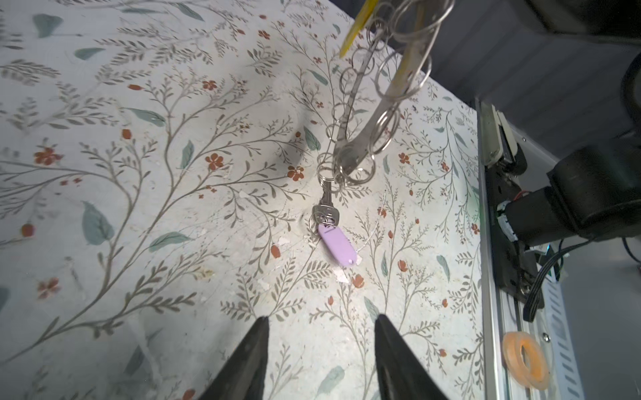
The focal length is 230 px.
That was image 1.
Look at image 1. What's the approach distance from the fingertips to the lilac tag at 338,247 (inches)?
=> approximately 4.1 in
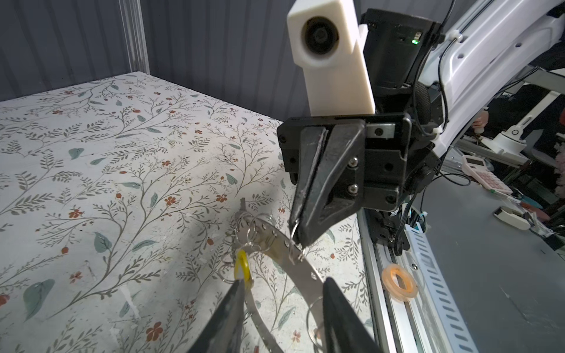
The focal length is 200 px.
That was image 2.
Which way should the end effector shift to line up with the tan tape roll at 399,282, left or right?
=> right
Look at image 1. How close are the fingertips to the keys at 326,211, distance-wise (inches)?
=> approximately 5.3 in
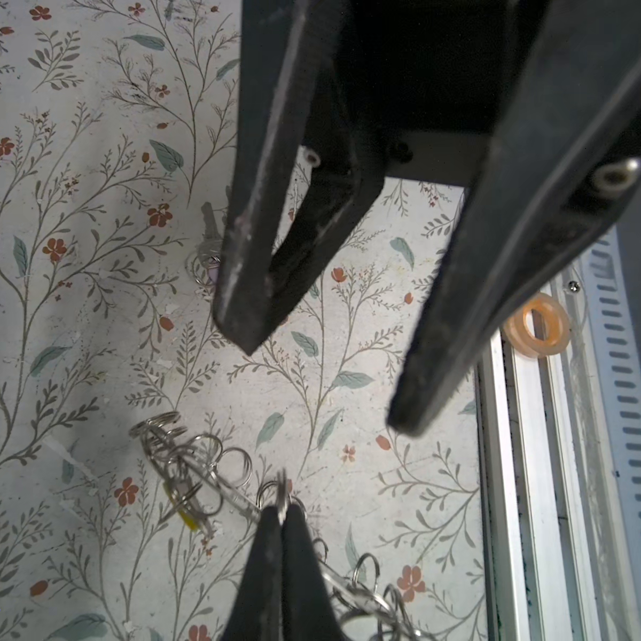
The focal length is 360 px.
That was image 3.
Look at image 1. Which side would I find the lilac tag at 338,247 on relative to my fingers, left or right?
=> right
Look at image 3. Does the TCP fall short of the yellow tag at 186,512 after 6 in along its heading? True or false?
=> false
